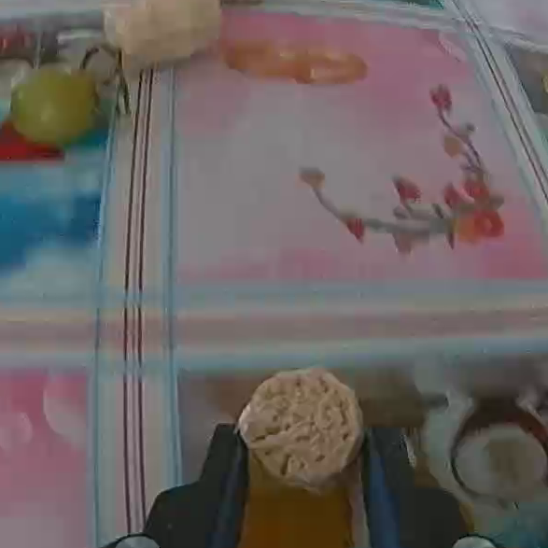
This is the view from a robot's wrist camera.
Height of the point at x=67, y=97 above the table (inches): 0.7
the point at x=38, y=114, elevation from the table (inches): 0.6
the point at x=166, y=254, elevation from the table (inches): 0.0
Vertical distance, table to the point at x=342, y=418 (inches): 0.8
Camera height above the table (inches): 5.3
